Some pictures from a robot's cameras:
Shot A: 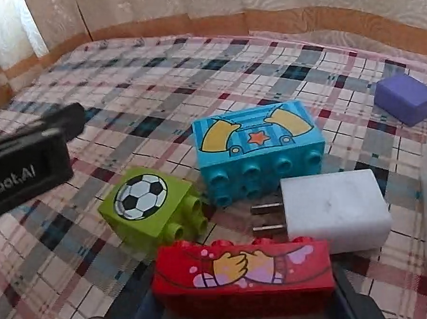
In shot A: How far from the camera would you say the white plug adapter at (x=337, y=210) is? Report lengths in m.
0.121m
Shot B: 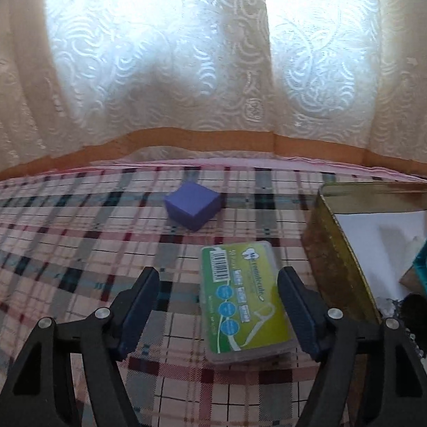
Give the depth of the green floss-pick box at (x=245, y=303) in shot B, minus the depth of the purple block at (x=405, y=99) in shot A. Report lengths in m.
-0.064m
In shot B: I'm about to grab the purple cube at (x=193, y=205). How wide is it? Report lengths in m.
0.043m
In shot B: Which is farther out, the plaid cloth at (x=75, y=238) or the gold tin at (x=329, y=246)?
the plaid cloth
